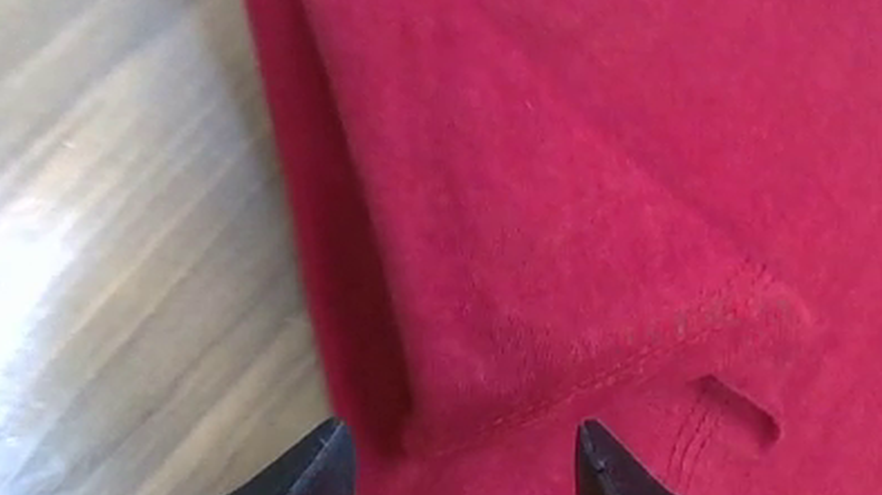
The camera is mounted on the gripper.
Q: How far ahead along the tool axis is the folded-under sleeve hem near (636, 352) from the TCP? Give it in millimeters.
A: 24 millimeters.
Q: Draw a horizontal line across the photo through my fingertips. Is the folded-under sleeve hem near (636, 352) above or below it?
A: Above.
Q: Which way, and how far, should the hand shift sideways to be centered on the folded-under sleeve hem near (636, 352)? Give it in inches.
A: 1.3 inches to the right.
